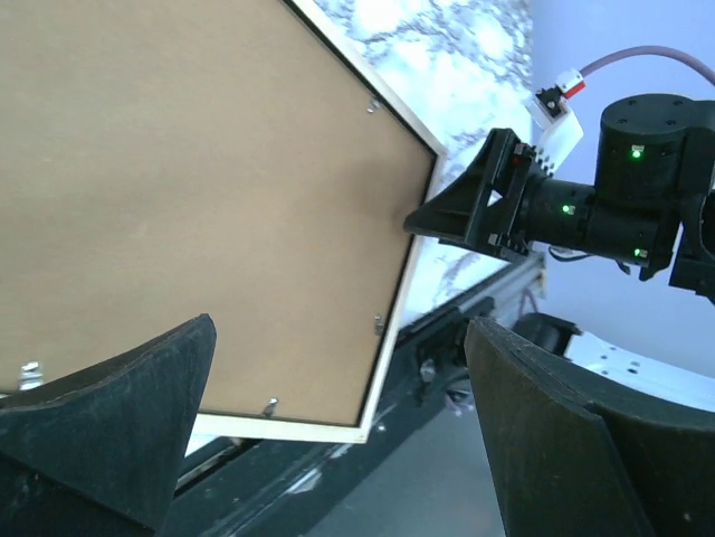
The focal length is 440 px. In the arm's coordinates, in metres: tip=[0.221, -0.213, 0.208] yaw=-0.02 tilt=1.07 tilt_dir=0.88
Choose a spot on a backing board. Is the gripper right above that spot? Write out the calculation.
Backing board: pixel (199, 162)
Where the gripper would land: (122, 279)
Error right in the picture ≈ 0.054 m
Error up in the picture ≈ 0.077 m
Picture right, in the arm's axes = (cos(yaw), sin(yaw)) = (cos(-0.02), sin(-0.02)) = (1.000, -0.020)
Picture up, in the arm's axes = (-sin(yaw), cos(yaw)) = (0.020, 1.000)
Move = error right · picture right + error up · picture up = 0.054 · (1.000, -0.020) + 0.077 · (0.020, 1.000) = (0.056, 0.076) m
New position = tip + move = (0.221, -0.213) + (0.056, 0.076) = (0.277, -0.137) m
Length of the move = √(0.056² + 0.076²) = 0.094 m
Lined up (within 0.02 m)? 0.094 ≥ 0.02, so no
